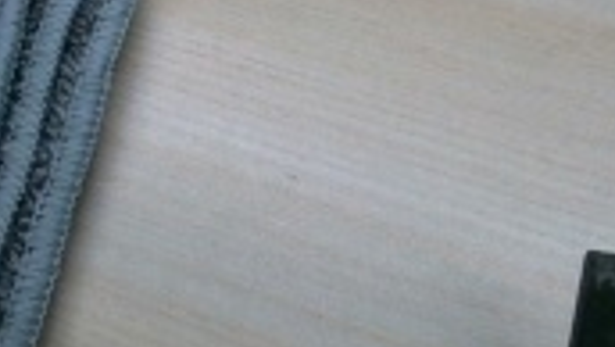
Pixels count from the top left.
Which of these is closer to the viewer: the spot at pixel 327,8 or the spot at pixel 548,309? spot at pixel 548,309
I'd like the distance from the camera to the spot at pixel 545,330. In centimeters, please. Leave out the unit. 13.0
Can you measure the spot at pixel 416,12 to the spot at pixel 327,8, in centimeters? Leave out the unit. 1.7
